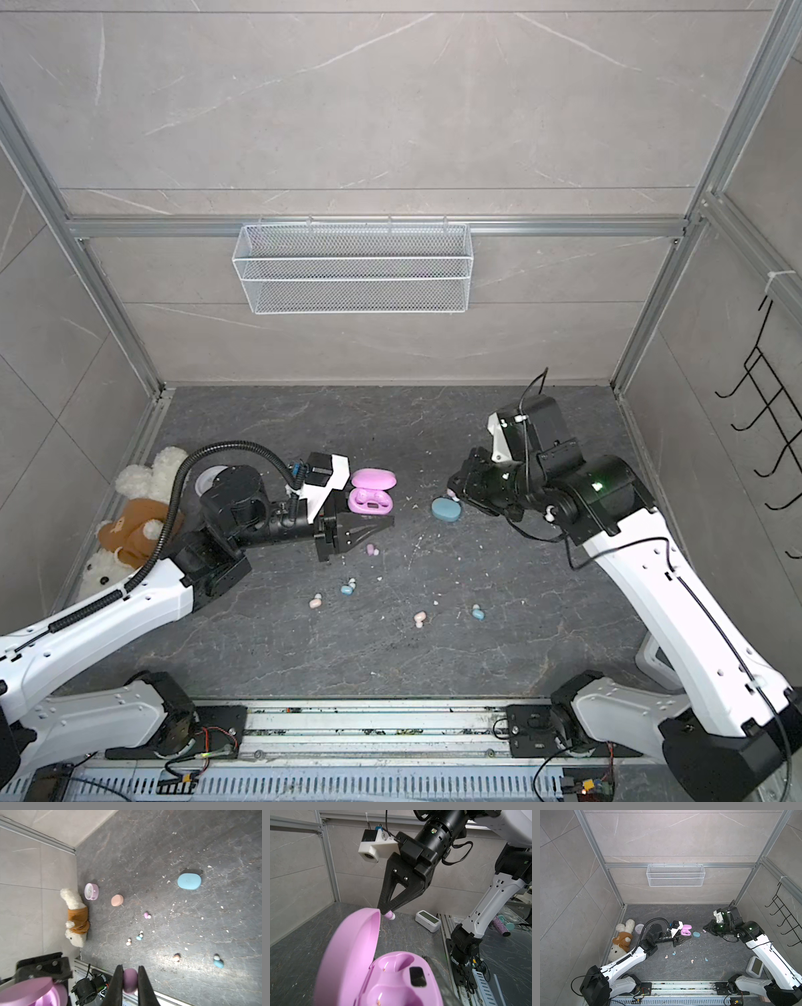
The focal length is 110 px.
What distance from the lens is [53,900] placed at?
69.3 centimetres

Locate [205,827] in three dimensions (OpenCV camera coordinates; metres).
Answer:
(0.203, -0.206, 0.302)

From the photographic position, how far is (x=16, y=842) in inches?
22.86

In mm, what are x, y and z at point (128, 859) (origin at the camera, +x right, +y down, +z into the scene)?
(-11, -190, 467)

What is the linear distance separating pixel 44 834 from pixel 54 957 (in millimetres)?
782

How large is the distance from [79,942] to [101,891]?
28.4 centimetres

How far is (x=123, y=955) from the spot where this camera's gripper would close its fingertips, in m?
0.417

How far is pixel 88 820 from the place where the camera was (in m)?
0.592

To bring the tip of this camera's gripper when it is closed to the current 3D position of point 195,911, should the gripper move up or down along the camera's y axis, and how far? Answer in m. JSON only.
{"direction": "up", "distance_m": 0.041}

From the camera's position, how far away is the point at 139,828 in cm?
43.4

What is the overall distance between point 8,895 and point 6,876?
8.8 cm

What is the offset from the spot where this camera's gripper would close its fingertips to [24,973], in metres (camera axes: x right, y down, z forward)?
(-0.148, 0.035, 0.059)

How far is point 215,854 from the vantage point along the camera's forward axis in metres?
0.290

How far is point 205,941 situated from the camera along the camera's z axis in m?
0.302

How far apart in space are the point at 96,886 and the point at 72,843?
411 millimetres

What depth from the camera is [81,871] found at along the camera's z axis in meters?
0.698

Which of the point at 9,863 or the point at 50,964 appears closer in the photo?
the point at 50,964

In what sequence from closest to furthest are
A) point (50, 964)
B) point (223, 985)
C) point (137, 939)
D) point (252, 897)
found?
point (50, 964), point (252, 897), point (223, 985), point (137, 939)

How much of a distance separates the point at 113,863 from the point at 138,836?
156 millimetres

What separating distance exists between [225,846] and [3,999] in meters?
0.457

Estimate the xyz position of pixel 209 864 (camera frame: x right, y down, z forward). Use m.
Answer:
(0.211, -0.109, 0.297)

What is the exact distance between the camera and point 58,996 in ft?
0.418

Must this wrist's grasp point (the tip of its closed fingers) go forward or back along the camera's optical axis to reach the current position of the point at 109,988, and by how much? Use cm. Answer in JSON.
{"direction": "back", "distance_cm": 2.7}

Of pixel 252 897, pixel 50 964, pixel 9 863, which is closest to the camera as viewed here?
pixel 50 964

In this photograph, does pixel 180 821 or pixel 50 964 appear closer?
pixel 50 964

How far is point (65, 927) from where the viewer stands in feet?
2.402

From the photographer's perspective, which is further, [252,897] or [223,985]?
[223,985]
